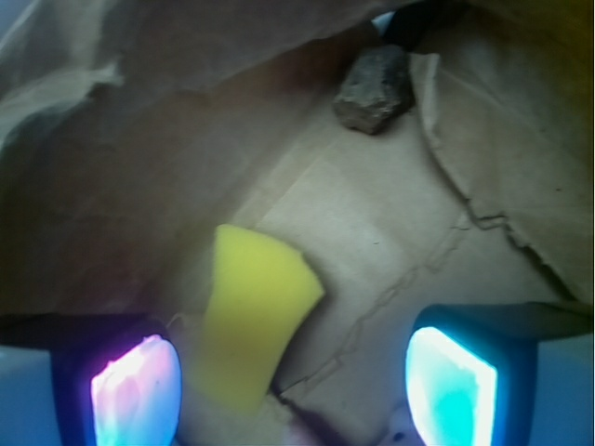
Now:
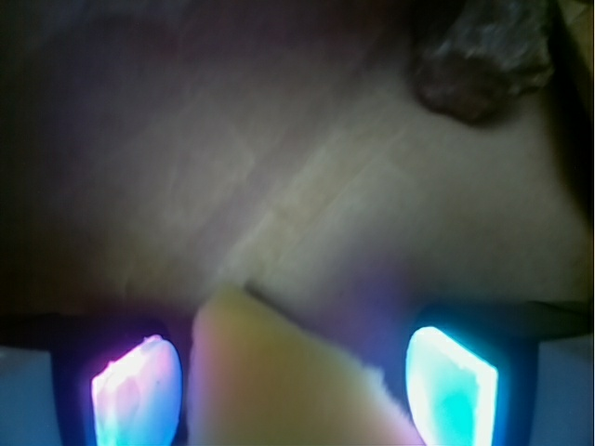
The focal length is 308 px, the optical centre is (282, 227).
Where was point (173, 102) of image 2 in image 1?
[205, 131]
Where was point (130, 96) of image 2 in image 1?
[185, 128]
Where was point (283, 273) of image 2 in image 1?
[265, 223]
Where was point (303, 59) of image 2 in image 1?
[274, 106]
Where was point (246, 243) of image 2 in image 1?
[245, 208]
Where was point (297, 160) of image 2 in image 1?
[273, 161]
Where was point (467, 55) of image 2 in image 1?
[348, 100]
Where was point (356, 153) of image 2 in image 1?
[307, 156]
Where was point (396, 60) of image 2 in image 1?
[330, 102]
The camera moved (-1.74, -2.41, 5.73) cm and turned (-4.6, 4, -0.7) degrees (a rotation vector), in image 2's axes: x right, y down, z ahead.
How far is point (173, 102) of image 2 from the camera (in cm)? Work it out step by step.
Match in image 1: (205, 131)
Lens distortion: small
With the camera's turn undone = (205, 131) rotated by (4.6, -4, 0.7) degrees = (180, 100)
Parallax in x = 180 − 173 = 7 px, too small to triangulate
Depth ≈ 6.2 cm
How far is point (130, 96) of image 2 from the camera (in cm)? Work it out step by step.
Match in image 1: (185, 128)
Lens distortion: small
With the camera's turn undone = (185, 128) rotated by (4.6, -4, 0.7) degrees = (159, 96)
Parallax in x = 159 − 130 = 29 px
Pixels from centre = 159 − 282 = -123 px
Depth = (focal length × move right − pixels from centre × move ahead) ÷ parallax = (308 × (-1.74) − (-123) × 5.73) ÷ 29 = (-535.92 − (-704.79)) ÷ 29 = 168.87 ÷ 29 = 5.8 cm
